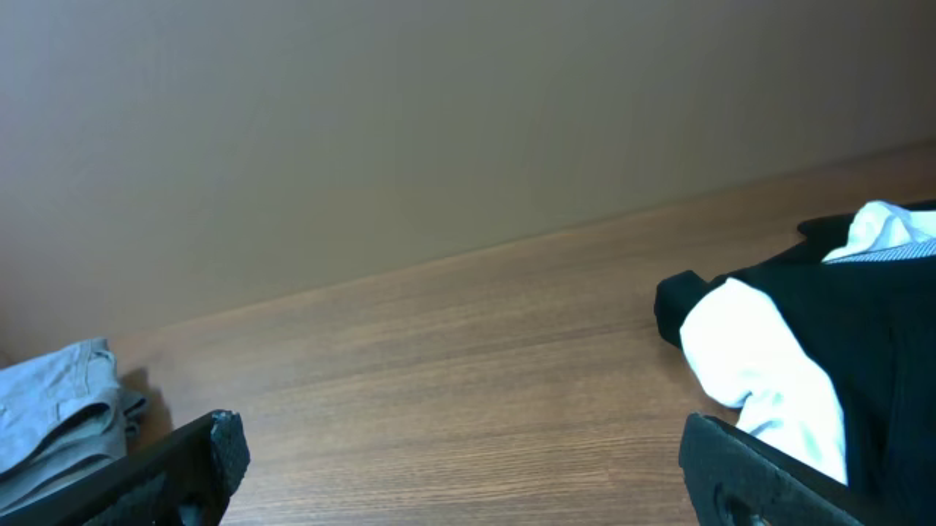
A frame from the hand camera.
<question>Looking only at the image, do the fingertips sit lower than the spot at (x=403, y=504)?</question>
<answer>no</answer>
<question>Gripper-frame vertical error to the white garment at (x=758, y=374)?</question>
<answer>down 108 millimeters</answer>
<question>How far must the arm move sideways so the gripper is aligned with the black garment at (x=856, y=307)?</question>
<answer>right 266 millimeters</answer>
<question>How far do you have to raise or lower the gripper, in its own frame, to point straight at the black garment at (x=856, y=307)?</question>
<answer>down 91 millimeters</answer>
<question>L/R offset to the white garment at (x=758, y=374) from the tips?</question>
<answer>right 176 millimeters</answer>
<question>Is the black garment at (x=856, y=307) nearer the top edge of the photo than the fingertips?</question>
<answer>yes</answer>
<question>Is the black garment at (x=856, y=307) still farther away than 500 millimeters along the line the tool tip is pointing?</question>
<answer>no</answer>
